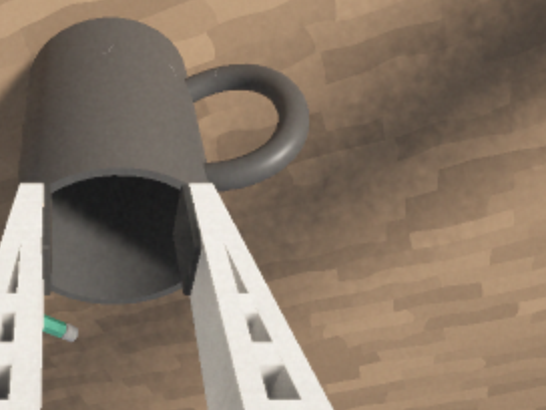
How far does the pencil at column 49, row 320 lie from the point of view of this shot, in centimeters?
35.6 cm.

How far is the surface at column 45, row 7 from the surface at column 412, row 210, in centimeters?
21.3 cm.

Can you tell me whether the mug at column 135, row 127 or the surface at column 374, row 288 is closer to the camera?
The mug at column 135, row 127.

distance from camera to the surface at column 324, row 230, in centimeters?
35.1 cm.

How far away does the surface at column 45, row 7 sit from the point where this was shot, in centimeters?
21.8 cm.

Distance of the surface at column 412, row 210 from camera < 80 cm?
Yes.

